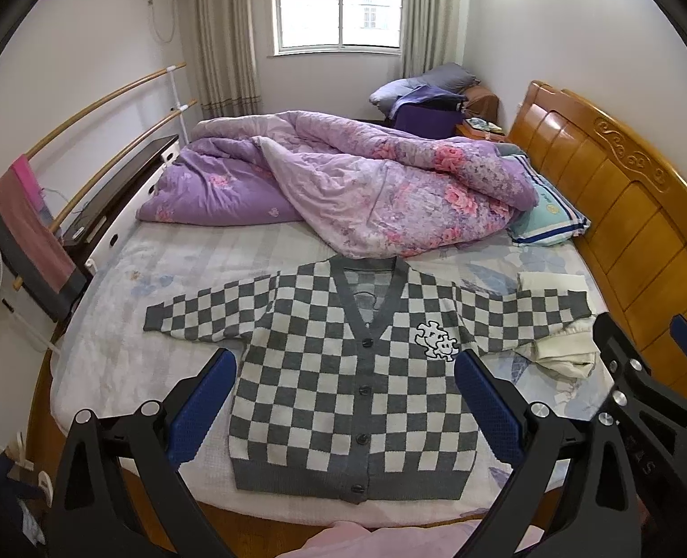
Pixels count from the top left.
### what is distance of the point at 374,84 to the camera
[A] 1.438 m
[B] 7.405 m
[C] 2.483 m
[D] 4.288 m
C

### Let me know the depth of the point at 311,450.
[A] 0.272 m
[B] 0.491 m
B

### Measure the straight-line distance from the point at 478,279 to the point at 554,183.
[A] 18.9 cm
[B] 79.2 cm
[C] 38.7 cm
B

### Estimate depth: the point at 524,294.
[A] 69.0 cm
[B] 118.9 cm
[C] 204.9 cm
A

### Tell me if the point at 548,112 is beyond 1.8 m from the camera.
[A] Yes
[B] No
B

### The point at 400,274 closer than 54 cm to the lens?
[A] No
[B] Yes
A

